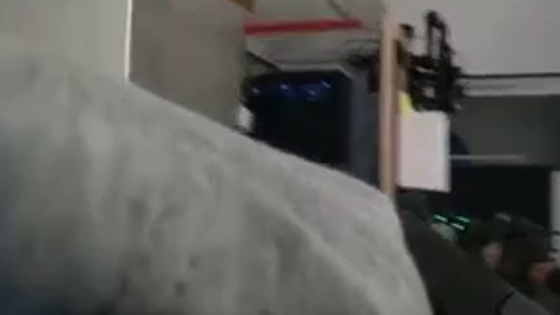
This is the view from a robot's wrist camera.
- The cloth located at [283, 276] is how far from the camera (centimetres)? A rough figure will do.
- roughly 6 centimetres
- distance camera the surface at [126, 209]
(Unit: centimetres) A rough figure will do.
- roughly 6 centimetres
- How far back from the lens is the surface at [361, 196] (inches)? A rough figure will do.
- roughly 3 inches
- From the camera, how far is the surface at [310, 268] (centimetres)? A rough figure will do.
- roughly 6 centimetres
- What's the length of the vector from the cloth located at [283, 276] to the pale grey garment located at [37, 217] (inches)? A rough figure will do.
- roughly 1 inch
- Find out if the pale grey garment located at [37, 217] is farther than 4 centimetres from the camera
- yes
